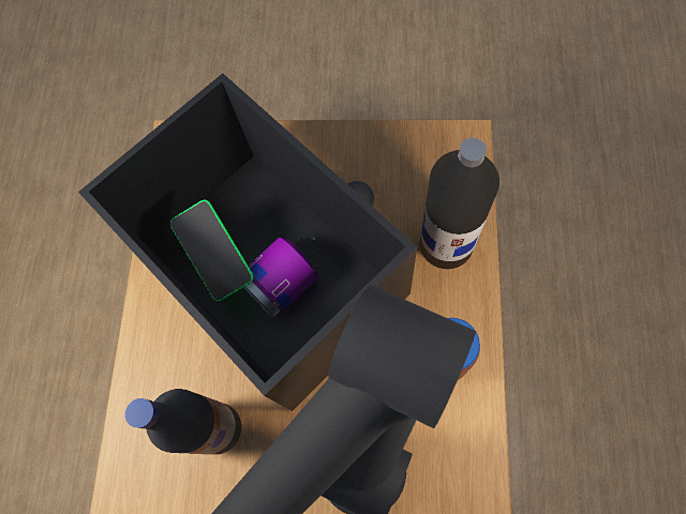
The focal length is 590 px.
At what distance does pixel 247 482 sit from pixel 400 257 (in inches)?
12.38

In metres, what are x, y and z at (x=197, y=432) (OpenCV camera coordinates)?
(-0.174, 0.210, 0.706)

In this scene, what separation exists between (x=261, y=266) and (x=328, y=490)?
33.7cm

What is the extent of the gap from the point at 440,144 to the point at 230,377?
528 millimetres

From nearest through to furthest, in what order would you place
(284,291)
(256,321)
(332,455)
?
(332,455), (284,291), (256,321)

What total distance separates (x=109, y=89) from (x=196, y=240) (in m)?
1.29

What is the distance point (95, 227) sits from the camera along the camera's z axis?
5.771 feet

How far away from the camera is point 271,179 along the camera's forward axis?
102.6cm

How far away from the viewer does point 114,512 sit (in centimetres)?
86.7

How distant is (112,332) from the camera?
164.9cm

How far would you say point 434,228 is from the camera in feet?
2.71

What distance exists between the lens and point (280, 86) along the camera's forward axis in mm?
1880

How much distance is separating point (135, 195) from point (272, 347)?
31.1cm

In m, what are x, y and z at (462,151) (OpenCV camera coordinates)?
(0.137, -0.121, 0.676)

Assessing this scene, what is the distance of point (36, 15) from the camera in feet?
6.70

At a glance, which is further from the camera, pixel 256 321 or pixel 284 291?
pixel 256 321

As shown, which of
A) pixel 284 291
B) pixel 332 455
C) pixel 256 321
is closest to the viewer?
pixel 332 455

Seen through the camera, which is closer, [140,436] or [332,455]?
[332,455]

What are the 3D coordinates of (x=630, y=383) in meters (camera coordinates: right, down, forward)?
(0.737, 0.325, 1.511)

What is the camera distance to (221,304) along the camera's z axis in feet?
3.14

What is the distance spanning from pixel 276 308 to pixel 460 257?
293 millimetres

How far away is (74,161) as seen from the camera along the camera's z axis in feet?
6.04

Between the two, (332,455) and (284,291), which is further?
(284,291)
